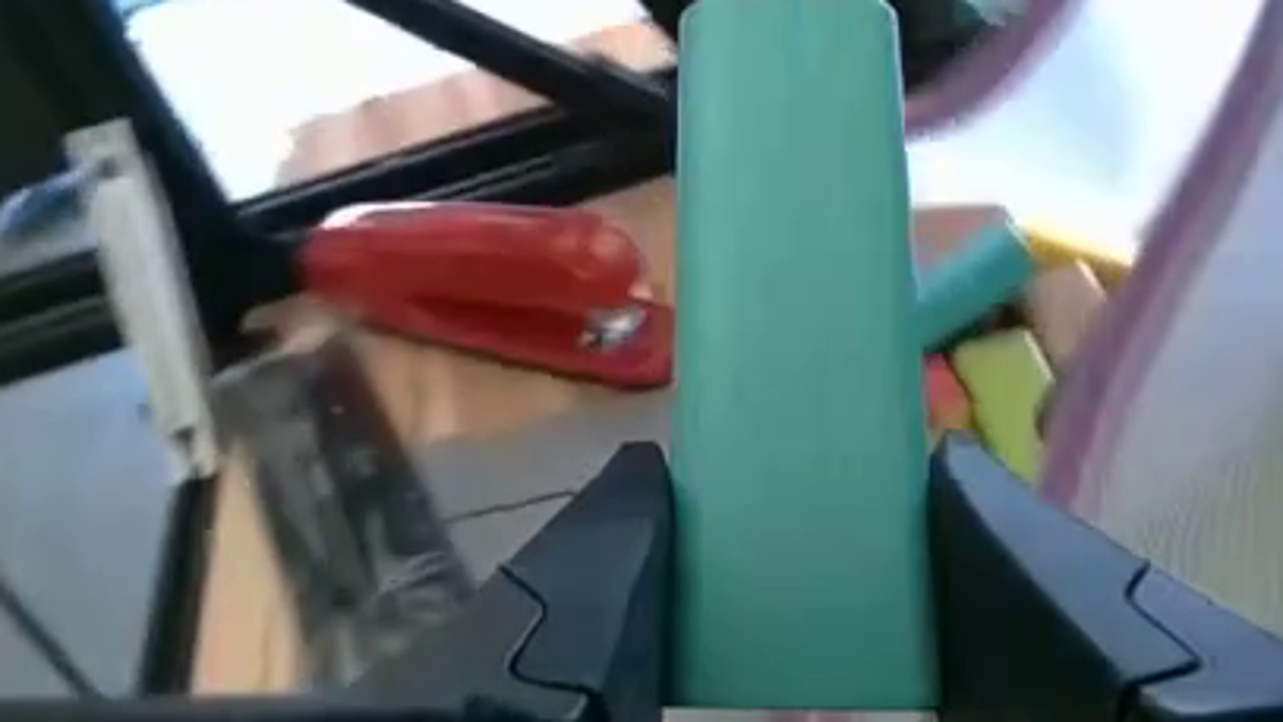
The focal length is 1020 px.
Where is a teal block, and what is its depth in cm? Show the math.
Pixel: (805, 597)
Endpoints: (680, 355), (920, 351)
Size in pixels = √((920 − 680)² + (355 − 351)²) = 240 px
Physical size ≈ 2.4 cm
Distance = focal length × physical size / size in pixels = 1020 × 2.4 / 240 = 10.2 cm
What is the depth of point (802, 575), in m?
0.094
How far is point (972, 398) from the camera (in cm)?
22.1
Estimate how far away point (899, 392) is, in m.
0.100
